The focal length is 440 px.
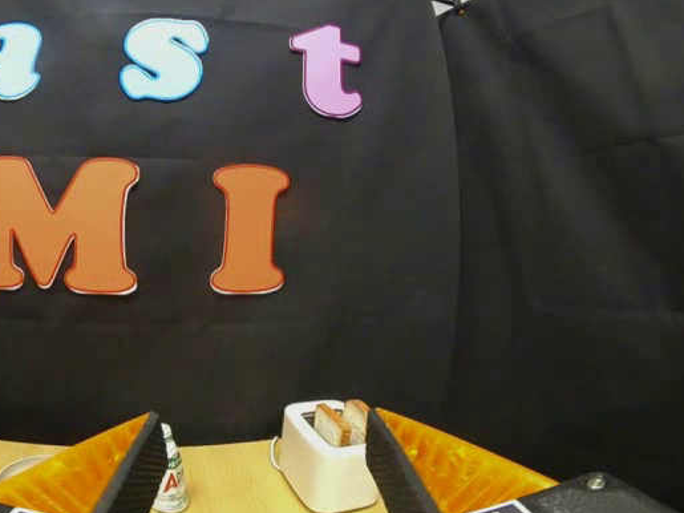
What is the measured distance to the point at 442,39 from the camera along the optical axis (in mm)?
1131

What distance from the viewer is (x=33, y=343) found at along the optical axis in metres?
0.72

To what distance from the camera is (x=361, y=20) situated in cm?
99.8

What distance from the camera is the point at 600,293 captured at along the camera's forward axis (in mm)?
766

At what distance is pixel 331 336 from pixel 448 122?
0.71 metres

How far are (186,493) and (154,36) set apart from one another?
1.05m

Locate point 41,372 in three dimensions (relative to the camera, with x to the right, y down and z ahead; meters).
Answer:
(-0.632, 0.306, 0.730)

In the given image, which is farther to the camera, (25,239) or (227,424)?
(227,424)

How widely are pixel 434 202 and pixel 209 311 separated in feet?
2.09

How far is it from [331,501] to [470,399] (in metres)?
0.59

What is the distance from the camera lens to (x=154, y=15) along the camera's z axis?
0.78m

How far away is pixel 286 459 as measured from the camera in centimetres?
67.7

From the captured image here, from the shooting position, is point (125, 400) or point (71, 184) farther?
point (125, 400)

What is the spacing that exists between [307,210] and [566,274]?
607 mm

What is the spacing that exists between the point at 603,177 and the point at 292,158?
695 millimetres

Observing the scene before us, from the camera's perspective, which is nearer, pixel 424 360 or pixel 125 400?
pixel 125 400

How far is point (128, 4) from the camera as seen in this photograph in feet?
2.44

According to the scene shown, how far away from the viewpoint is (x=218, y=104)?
2.813 feet

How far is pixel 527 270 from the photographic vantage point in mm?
933

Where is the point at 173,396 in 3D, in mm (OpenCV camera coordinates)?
(-361, 364, 857)

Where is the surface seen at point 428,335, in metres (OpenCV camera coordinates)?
(0.236, 0.239, 1.116)
